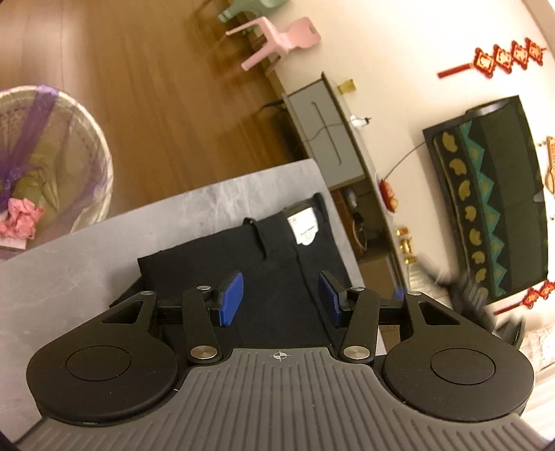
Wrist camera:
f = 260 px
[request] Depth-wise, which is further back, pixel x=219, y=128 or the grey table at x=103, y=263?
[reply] pixel x=219, y=128
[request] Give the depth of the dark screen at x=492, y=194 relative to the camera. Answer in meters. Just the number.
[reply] 1.33
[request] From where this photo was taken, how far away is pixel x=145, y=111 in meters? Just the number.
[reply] 0.77
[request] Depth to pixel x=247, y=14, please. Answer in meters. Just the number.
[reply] 1.62
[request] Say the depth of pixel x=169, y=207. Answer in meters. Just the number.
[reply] 0.21
